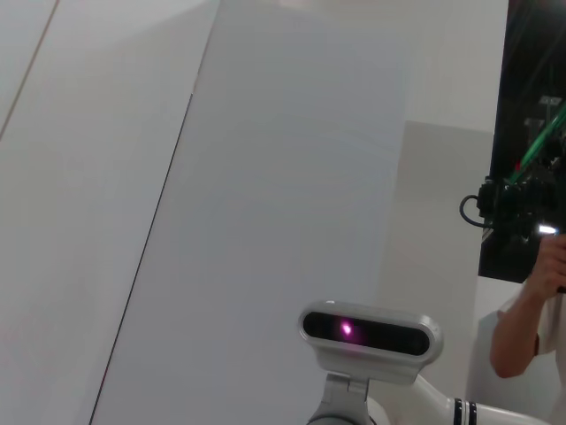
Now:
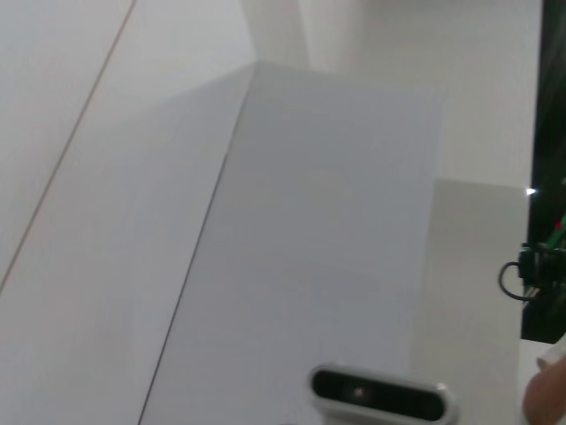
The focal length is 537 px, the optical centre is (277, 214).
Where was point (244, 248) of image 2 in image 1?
[211, 195]
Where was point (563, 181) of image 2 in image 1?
[526, 122]
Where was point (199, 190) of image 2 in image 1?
[163, 135]
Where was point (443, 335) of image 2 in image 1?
[404, 275]
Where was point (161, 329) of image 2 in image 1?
[127, 278]
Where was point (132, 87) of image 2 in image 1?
[88, 23]
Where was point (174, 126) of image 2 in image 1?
[135, 66]
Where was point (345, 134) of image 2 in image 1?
[315, 77]
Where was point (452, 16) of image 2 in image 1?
out of view
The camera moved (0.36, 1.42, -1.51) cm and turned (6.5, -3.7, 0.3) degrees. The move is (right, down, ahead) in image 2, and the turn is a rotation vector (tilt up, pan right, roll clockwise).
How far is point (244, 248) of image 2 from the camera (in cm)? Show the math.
Same point in image 1: (211, 195)
Lens distortion: small
Without the rotation = (211, 195) rotated by (-6.5, 3.7, -0.3) degrees = (246, 256)
Parallax in y = 256 - 248 = 8 px, too small to triangulate
Depth by eye: about 95.2 cm
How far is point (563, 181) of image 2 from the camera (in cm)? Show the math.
Same point in image 1: (526, 122)
Lens distortion: small
Without the rotation = (526, 122) rotated by (-6.5, 3.7, -0.3) degrees = (566, 180)
Parallax in x = 566 - 563 = 3 px, too small to triangulate
Depth by eye: about 580.4 cm
